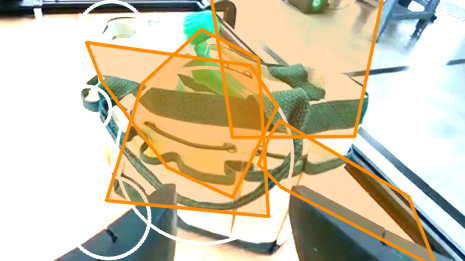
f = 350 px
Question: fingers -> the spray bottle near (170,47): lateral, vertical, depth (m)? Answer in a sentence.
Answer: My fingers reach the spray bottle near (170,47) once I move 0.033 m to the left, 0.037 m up and 0.118 m forward.

